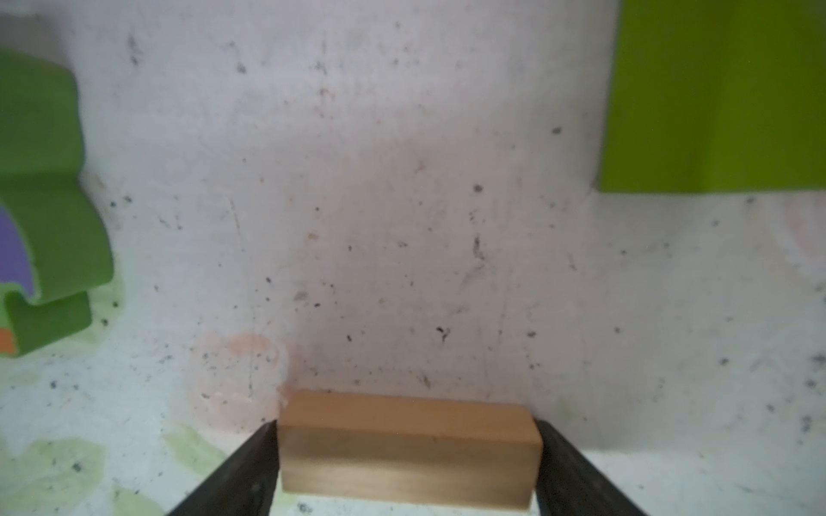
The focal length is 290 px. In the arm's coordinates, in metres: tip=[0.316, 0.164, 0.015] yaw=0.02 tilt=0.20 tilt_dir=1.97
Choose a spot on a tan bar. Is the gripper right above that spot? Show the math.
Tan bar: at (407, 450)
Going straight down, the gripper lands at: (401, 439)
Gap right in the picture ≈ 0.003 m
Gap up in the picture ≈ 0.007 m (measured parallel to the ground, though from here the point appears below the landing spot)
Picture right, in the arm's axes = (cos(yaw), sin(yaw)) = (cos(0.02), sin(0.02)) = (1.000, 0.020)
Picture up, in the arm's axes = (-sin(yaw), cos(yaw)) = (-0.020, 1.000)
Move = gap right × picture right + gap up × picture up = 0.003 × (1.000, 0.020) + 0.007 × (-0.020, 1.000) = (0.003, 0.007) m
New position = tip + move = (0.316, 0.164) + (0.003, 0.007) = (0.319, 0.171) m
Distance to move = √(0.003² + 0.007²) = 0.008 m
Lined up (within 0.02 m)? 0.008 < 0.02, so yes
